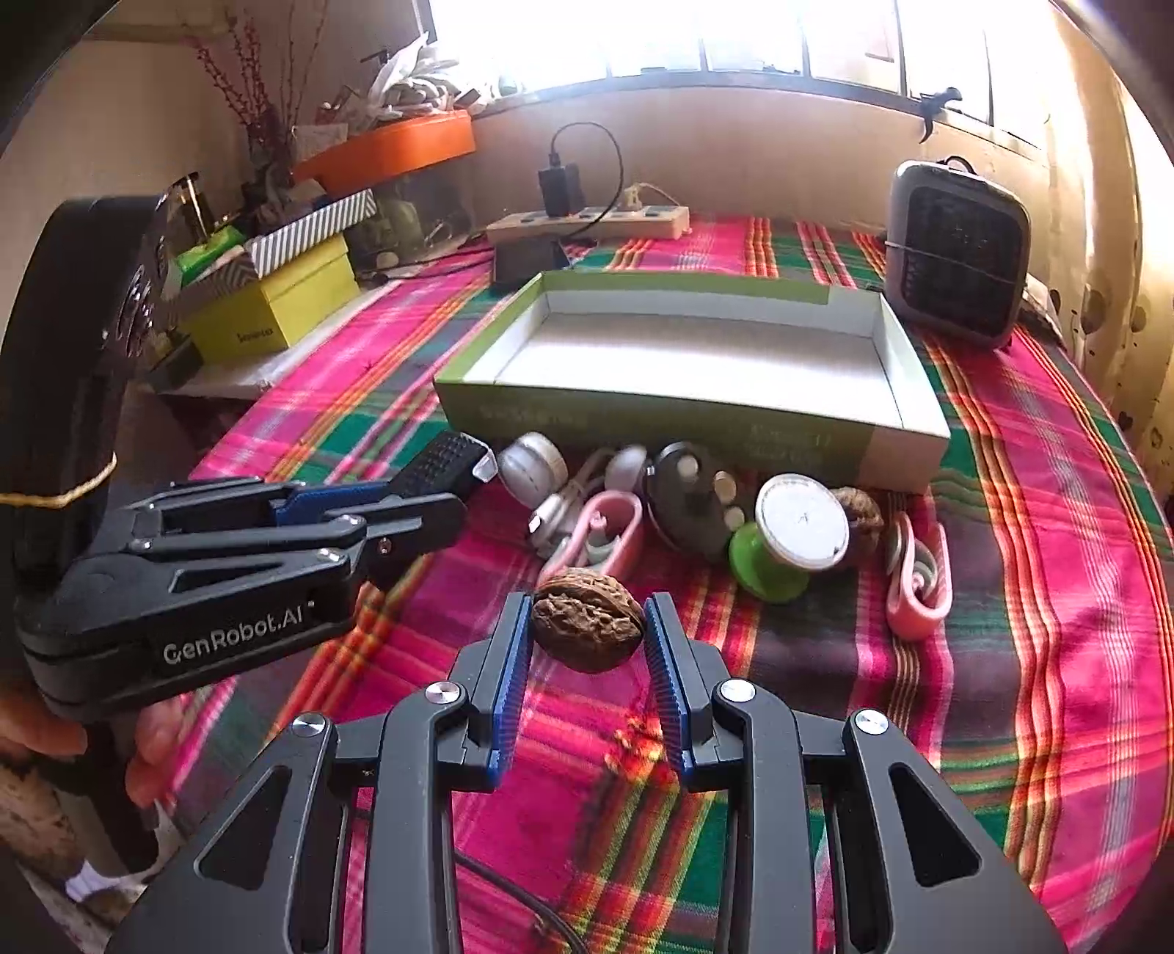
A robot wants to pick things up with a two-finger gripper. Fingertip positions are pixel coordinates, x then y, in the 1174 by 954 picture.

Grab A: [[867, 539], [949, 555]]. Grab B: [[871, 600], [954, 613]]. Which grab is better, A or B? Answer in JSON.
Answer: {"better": "B", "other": "blocked"}

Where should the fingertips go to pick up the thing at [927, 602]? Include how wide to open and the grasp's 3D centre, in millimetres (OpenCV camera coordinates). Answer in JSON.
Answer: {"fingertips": [[889, 508], [941, 664]], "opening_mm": 71, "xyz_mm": [126, 33, 134]}

